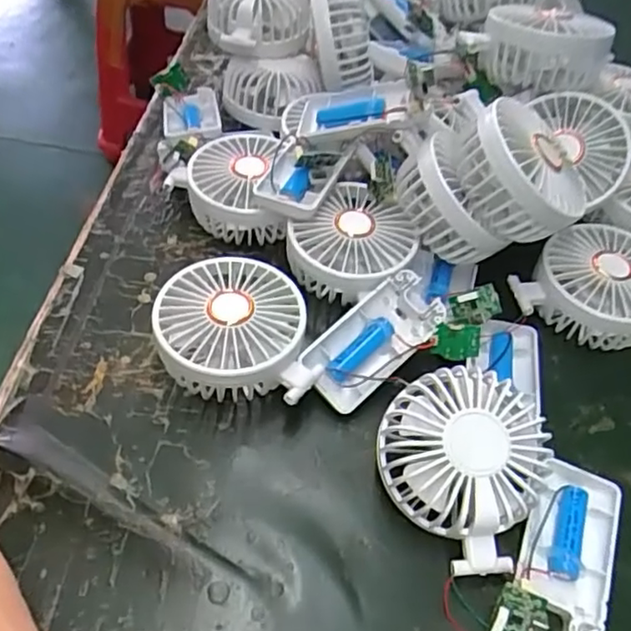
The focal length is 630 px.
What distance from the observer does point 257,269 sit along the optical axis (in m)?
0.390

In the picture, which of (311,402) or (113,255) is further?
(113,255)

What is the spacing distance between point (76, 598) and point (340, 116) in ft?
1.083

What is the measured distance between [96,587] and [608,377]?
330 mm

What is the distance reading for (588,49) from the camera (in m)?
0.428

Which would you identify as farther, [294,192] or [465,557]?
[294,192]

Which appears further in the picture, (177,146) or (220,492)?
(177,146)

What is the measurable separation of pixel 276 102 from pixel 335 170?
0.466 feet

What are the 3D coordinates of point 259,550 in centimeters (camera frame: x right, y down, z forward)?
(-2.8, 12.0, 32.0)

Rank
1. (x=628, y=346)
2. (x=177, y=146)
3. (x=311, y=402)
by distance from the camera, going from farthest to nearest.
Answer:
(x=177, y=146) → (x=628, y=346) → (x=311, y=402)

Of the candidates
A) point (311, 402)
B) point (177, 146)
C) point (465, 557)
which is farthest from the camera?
point (177, 146)

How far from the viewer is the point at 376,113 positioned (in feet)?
1.389

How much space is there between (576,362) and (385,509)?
0.574 feet

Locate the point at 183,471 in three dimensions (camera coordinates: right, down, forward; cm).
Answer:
(-7.2, 8.5, 34.3)

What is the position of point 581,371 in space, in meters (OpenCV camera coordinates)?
(0.176, 0.037, 0.415)

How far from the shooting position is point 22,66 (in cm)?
184.7

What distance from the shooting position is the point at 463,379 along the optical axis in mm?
336

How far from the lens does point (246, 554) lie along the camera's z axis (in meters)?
0.319

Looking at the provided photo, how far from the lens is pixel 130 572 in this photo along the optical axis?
307mm

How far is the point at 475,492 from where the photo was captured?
307 millimetres

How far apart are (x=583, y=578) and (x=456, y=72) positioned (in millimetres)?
364

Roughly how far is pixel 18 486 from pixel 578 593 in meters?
0.292

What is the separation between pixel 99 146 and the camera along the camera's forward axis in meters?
1.695
